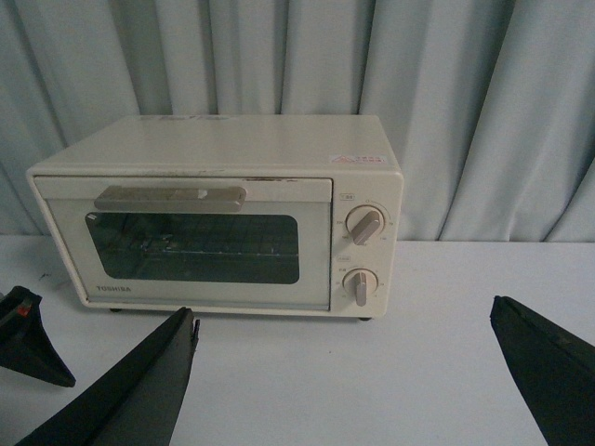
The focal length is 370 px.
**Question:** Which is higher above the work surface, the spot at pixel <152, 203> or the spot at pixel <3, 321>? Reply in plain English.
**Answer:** It's the spot at pixel <152, 203>.

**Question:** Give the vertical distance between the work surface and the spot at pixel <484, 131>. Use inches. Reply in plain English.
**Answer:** It's 7.4 inches up.

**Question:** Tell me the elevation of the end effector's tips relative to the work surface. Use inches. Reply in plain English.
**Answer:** The drop is 10.4 inches.

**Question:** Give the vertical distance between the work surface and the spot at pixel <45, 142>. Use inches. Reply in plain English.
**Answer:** Its height is 6.5 inches.

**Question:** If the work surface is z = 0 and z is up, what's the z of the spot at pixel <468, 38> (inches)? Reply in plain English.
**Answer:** Its height is 11.8 inches.

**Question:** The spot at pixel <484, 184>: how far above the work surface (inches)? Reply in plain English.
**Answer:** It's 4.2 inches up.

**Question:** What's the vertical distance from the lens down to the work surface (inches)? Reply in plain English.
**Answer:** The camera is at 13.2 inches.

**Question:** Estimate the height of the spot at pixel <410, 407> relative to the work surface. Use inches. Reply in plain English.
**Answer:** It's 0.0 inches up.

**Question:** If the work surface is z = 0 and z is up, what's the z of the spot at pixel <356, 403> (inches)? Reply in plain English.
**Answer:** Its height is 0.0 inches.

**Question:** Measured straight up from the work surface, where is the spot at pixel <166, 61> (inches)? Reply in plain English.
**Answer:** Its height is 10.8 inches.

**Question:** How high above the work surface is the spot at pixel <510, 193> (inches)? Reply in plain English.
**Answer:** It's 3.6 inches up.

